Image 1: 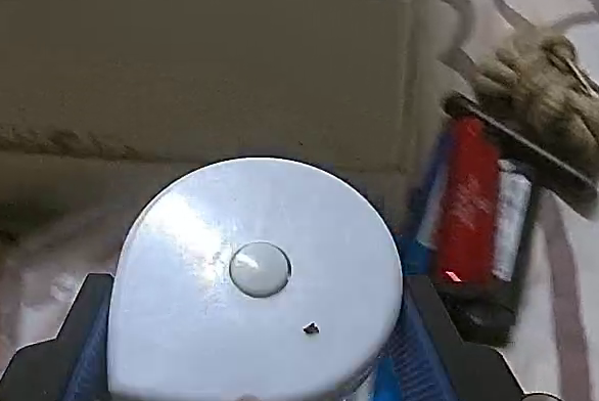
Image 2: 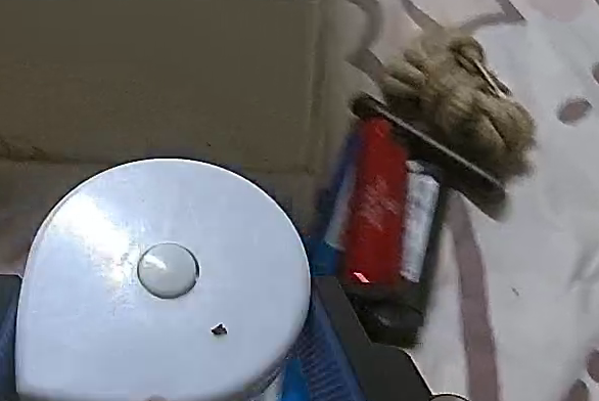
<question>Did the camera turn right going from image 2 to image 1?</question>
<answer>no</answer>
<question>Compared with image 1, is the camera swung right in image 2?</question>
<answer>yes</answer>
